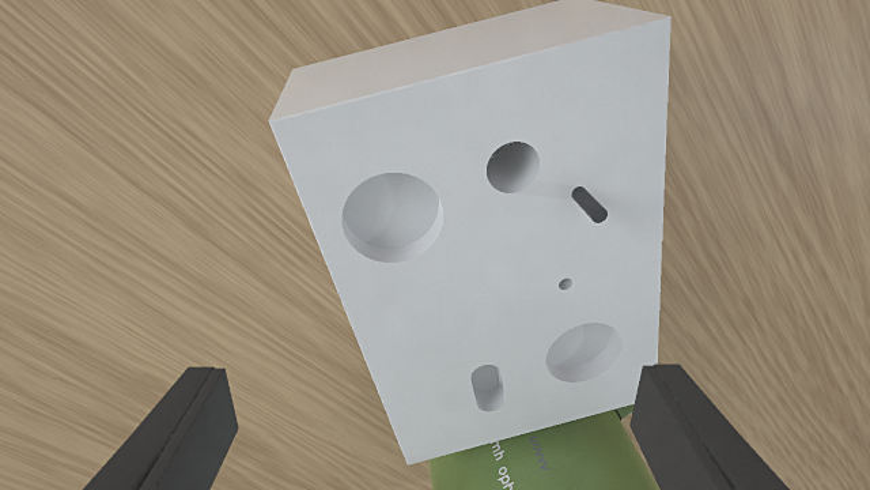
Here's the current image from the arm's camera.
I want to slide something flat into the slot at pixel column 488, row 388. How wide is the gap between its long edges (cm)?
1
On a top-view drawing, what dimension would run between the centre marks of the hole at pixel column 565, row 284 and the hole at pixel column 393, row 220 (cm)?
6
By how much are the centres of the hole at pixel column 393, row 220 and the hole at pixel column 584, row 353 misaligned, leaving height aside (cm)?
9
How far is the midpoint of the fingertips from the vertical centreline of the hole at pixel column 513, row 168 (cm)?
4
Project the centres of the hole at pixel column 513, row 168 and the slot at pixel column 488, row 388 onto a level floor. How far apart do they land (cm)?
8
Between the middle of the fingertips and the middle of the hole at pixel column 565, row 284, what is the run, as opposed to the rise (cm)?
5
